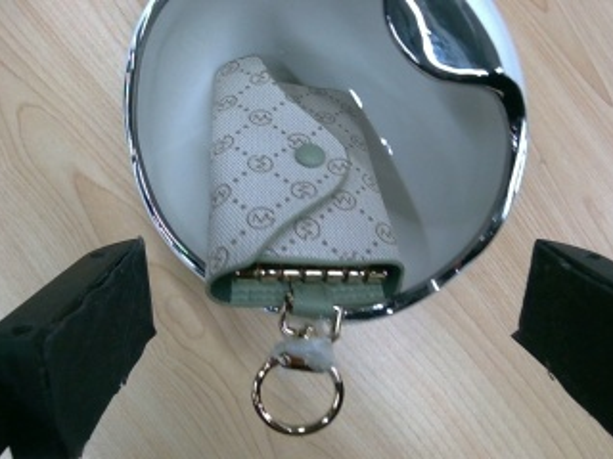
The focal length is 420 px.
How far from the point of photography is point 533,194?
9.60 inches

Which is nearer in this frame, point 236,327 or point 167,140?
point 167,140

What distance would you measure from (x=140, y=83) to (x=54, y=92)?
0.101 meters

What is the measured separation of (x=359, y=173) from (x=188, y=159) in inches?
2.59

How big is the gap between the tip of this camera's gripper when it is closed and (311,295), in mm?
22

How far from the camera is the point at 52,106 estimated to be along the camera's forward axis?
20.3cm

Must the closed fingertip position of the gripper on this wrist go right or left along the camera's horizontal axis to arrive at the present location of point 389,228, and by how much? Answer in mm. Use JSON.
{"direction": "right", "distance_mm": 21}

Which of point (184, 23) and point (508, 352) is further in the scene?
point (508, 352)

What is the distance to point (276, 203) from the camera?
0.129 metres

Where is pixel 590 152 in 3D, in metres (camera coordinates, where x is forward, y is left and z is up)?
(0.253, -0.172, 0.047)

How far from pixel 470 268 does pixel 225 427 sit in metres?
0.154

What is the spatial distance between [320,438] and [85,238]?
6.09 inches

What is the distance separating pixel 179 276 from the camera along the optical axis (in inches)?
8.13

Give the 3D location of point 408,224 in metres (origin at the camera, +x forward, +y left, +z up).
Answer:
(0.156, -0.038, 0.002)

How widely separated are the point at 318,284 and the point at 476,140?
0.228ft

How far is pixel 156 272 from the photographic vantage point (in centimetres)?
20.5

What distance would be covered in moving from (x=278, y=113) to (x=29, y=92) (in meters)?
0.136

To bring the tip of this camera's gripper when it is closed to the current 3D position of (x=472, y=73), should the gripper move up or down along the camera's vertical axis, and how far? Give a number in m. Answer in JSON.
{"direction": "up", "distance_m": 0.048}

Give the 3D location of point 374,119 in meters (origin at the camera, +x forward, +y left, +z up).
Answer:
(0.182, -0.029, 0.048)

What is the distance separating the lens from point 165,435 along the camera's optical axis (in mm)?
199

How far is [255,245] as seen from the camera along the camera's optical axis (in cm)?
11.8

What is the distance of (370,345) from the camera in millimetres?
220

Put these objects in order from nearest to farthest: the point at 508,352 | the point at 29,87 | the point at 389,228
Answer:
1. the point at 389,228
2. the point at 29,87
3. the point at 508,352

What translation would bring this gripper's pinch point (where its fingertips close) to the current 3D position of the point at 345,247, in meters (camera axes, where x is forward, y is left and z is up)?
(0.019, -0.005, 0.001)

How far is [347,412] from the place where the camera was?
215 mm

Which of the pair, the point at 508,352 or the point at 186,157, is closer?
the point at 186,157

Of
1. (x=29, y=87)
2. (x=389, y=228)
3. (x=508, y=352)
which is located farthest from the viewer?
(x=508, y=352)
